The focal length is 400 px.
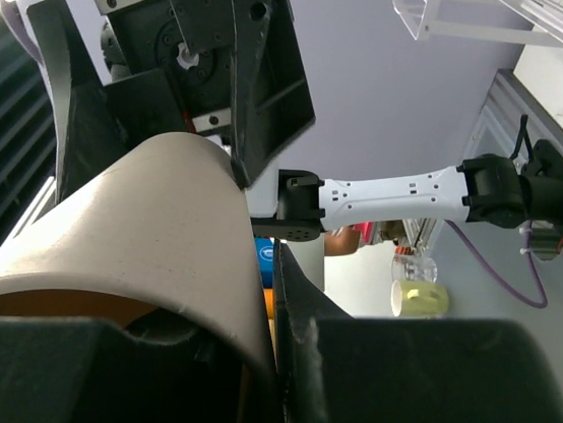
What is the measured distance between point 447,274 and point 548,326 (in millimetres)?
352

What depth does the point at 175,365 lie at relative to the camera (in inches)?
1.89

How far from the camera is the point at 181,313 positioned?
76mm

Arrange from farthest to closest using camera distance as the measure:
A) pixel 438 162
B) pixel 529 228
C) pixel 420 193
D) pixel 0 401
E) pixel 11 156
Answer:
pixel 11 156 > pixel 438 162 > pixel 529 228 > pixel 420 193 > pixel 0 401

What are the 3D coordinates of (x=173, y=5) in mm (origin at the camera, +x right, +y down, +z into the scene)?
(-58, -109, 206)

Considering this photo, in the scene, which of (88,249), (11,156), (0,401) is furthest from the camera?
(11,156)

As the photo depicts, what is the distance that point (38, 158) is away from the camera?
2961 mm

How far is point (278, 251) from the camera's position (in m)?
0.126

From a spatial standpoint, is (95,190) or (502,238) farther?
(502,238)

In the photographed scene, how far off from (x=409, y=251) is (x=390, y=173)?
12.72 inches

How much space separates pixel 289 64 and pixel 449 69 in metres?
0.633

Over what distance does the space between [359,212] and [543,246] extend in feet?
0.900

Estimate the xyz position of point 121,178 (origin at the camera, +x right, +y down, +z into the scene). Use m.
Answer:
(-0.048, -0.010, 0.118)

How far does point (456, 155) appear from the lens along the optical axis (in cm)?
86.3

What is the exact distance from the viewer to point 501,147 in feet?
2.328

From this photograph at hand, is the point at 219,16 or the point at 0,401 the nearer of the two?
the point at 0,401

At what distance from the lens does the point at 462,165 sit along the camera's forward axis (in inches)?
20.90

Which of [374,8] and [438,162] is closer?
[374,8]

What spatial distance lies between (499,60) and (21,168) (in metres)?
3.142

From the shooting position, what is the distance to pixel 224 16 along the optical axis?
206mm

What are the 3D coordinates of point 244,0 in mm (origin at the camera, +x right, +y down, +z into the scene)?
(-17, -96, 177)

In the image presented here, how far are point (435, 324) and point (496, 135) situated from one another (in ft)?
2.650

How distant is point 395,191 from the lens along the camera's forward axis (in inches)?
21.39
